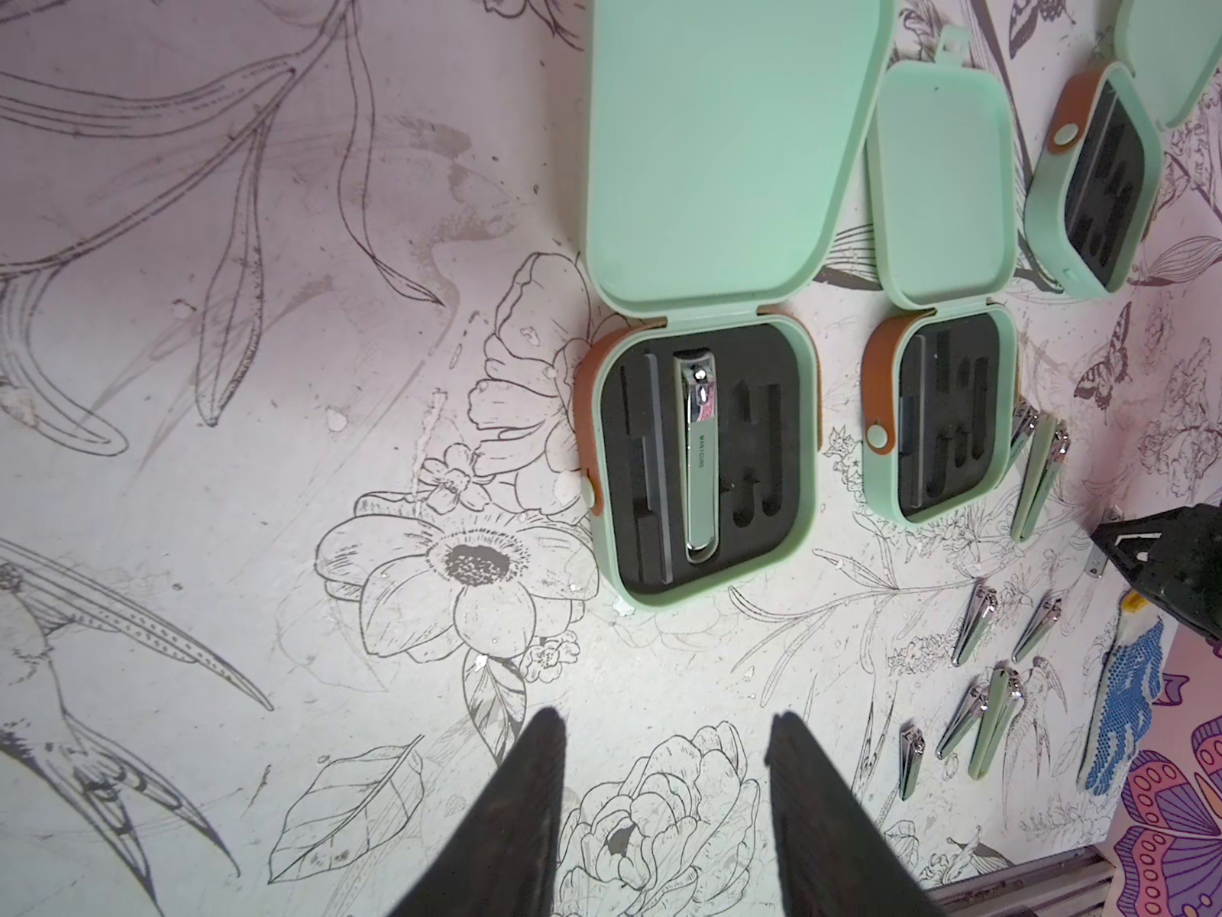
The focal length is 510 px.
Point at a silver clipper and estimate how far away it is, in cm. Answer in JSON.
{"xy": [702, 461], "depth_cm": 21.4}
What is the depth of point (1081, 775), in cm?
51.4
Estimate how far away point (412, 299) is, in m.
0.17
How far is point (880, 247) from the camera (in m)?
0.25
